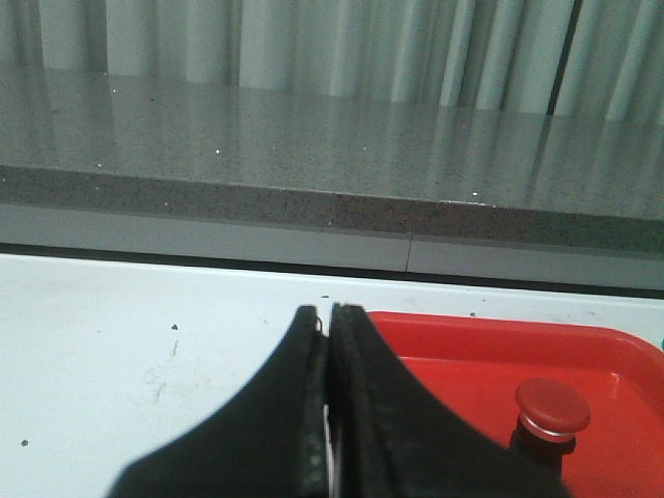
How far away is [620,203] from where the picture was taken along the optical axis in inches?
22.11

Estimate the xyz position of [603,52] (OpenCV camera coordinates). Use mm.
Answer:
(584, -374, 1107)

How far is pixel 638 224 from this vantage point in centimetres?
52.8

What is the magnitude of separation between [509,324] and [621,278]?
0.716 ft

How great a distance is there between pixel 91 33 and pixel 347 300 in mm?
928

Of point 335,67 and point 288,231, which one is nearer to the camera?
point 288,231

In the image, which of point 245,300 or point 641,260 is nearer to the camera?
point 245,300

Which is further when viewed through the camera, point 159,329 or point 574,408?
point 159,329

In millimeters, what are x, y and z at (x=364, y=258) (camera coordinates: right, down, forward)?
(35, 36, 556)

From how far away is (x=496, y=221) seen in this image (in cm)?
52.7

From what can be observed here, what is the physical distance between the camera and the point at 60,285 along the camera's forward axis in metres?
0.488

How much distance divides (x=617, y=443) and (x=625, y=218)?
0.253 m

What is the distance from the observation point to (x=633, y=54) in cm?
108.2

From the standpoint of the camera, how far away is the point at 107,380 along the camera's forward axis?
37.4 cm

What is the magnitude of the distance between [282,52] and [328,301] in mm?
750

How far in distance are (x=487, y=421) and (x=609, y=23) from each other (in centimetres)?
103.3

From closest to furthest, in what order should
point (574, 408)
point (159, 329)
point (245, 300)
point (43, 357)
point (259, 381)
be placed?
point (259, 381) < point (574, 408) < point (43, 357) < point (159, 329) < point (245, 300)

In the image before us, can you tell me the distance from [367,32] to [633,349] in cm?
86.6

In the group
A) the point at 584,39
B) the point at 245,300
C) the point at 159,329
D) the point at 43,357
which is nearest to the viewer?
the point at 43,357

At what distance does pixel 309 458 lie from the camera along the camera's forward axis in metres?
0.064

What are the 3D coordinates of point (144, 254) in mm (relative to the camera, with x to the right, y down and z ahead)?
(-204, 31, 554)

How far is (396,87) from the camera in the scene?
1.108 metres

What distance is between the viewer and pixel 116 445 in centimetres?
32.1
